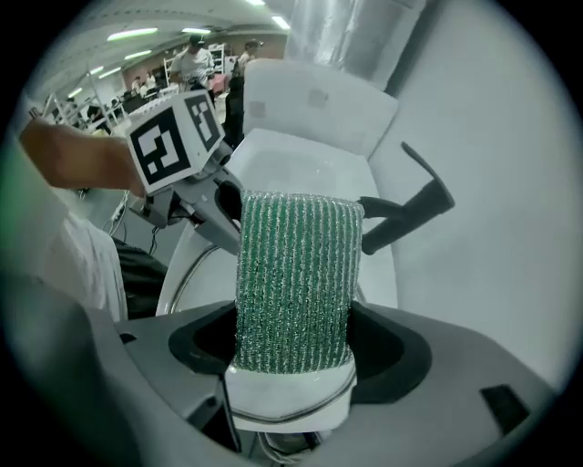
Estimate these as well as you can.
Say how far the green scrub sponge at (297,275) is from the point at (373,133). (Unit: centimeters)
approx. 57.2 cm
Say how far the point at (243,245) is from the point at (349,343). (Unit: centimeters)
approx. 9.1 cm
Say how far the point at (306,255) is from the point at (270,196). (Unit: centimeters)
approx. 4.1 cm
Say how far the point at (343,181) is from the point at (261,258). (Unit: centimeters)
approx. 36.5 cm
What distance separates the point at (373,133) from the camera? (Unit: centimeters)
approx. 38.9 cm
